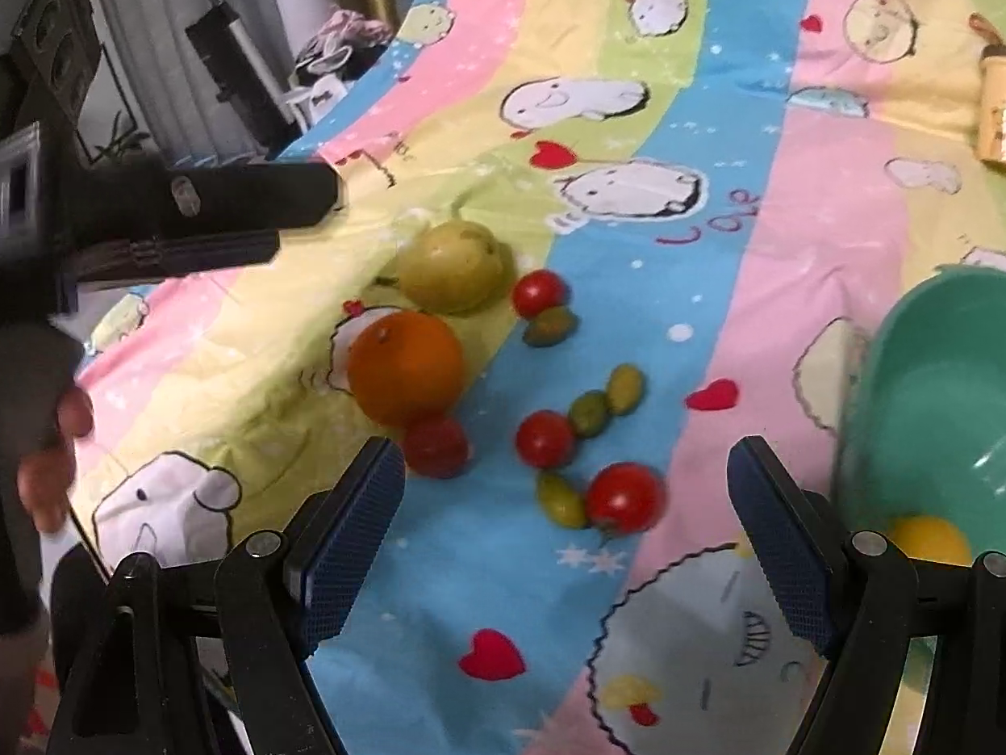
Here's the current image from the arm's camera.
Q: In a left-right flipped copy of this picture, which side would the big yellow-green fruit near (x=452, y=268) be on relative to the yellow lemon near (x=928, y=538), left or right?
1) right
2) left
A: 1
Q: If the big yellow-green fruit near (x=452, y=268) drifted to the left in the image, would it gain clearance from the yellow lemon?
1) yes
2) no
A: 1
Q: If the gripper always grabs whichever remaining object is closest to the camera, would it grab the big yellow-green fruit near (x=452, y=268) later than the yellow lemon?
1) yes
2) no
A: 1
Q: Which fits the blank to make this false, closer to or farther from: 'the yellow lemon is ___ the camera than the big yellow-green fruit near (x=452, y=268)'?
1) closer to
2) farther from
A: 2
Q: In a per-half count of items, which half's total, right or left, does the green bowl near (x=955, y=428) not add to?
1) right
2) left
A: 2
